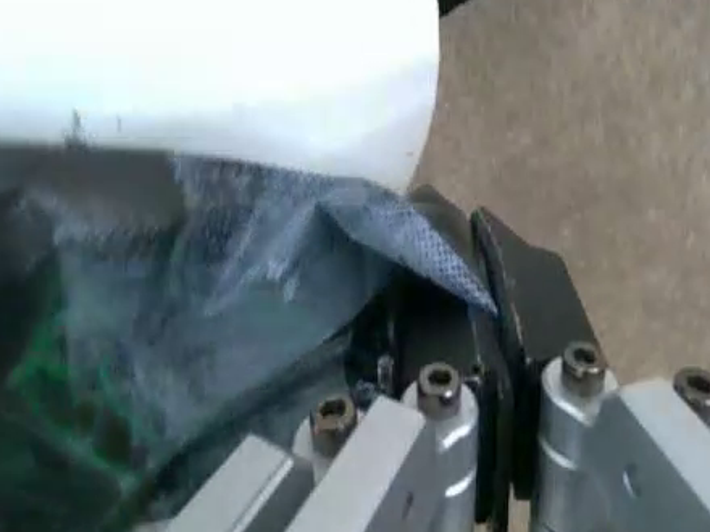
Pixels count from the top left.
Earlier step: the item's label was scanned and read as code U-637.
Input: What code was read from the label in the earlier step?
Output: U-637
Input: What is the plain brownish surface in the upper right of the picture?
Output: It looks like the floor.
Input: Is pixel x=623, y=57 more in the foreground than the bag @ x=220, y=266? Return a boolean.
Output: False
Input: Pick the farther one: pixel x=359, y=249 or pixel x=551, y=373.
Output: Pixel x=359, y=249
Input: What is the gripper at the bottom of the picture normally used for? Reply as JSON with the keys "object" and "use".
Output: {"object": "gripper", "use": "grasping and holding things"}
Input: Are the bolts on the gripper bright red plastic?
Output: No, the bolts look like brownish-grey metal.
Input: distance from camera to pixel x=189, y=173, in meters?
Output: Approx. 0.125 meters
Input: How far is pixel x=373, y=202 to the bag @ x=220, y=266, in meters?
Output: Approx. 0.037 meters
